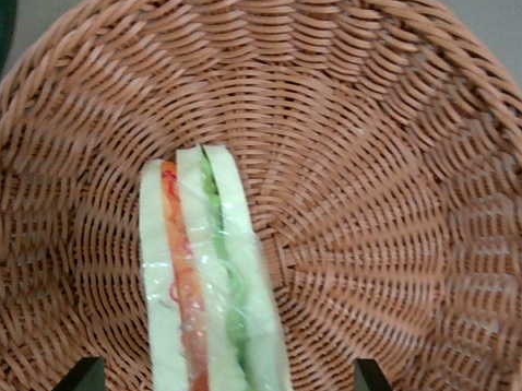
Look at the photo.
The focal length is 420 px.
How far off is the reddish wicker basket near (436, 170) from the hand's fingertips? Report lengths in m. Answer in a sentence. Distance from the claw tips to the reddish wicker basket is estimated at 0.151 meters.
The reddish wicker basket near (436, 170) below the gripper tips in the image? No.
